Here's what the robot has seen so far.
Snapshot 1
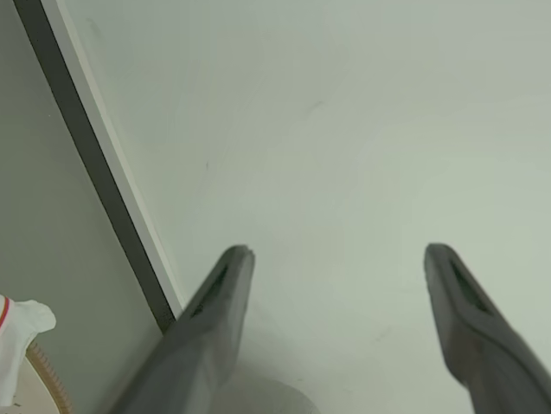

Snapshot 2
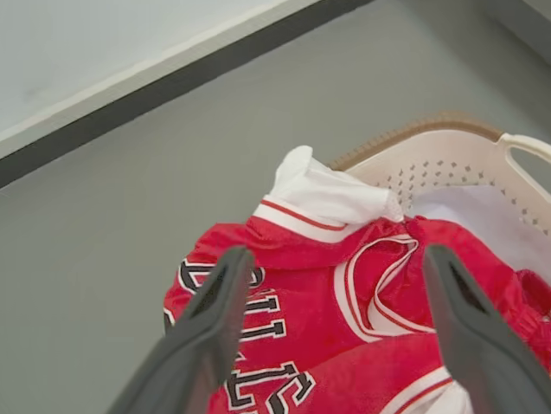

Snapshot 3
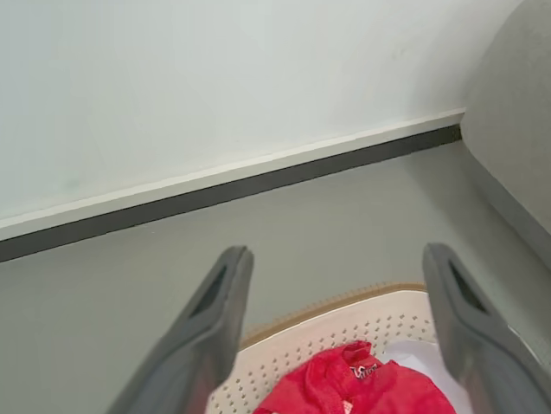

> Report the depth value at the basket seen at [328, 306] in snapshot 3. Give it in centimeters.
About 38.6 cm.
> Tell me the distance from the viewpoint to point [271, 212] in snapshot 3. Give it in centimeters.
About 68.8 cm.
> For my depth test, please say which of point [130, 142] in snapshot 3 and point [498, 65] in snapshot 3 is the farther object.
Point [130, 142] in snapshot 3.
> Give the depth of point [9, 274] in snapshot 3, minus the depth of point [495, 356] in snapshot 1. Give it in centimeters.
57.2 cm.
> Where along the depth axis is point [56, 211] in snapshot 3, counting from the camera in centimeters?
About 62.3 cm.
